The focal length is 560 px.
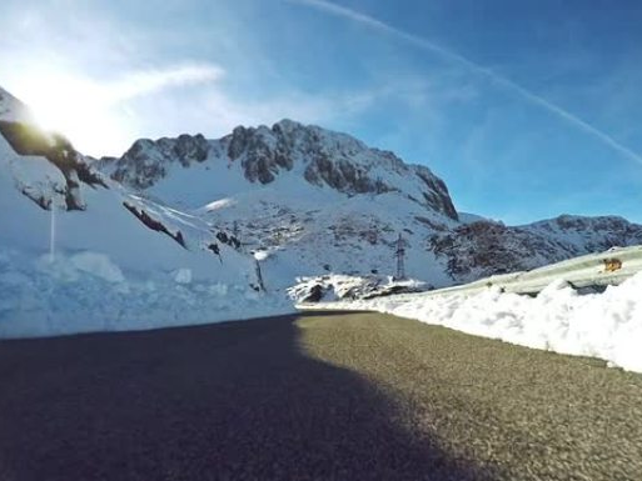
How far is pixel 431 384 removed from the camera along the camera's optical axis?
476 cm

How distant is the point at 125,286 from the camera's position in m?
15.8

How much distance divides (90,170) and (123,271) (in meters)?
8.34

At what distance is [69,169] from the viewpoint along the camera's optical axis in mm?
22901

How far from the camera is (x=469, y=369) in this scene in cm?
547

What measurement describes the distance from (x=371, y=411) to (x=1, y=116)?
22.6 metres

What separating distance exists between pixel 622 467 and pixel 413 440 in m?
1.03

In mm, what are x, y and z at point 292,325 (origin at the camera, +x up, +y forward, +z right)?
(-2310, 15210, -768)

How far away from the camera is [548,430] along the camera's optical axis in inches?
121

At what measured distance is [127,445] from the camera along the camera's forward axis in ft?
10.1

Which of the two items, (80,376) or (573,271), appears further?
(573,271)

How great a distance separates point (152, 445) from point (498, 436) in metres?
1.88

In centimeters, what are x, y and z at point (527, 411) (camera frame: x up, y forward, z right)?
(-112, 357, 135)

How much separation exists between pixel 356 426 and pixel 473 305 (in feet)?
31.6

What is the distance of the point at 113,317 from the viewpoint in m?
13.4

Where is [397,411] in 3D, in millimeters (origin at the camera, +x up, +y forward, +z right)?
(-1153, 3725, 514)

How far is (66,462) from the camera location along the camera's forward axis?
2819mm

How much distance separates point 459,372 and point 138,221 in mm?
20312

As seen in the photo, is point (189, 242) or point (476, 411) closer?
point (476, 411)

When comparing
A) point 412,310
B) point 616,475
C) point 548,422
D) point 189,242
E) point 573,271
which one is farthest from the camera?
point 189,242

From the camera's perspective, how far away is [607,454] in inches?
103

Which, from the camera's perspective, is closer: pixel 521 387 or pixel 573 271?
pixel 521 387

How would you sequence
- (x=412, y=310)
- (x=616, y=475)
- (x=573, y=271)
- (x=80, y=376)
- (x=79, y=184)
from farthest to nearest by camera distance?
(x=79, y=184) → (x=412, y=310) → (x=573, y=271) → (x=80, y=376) → (x=616, y=475)
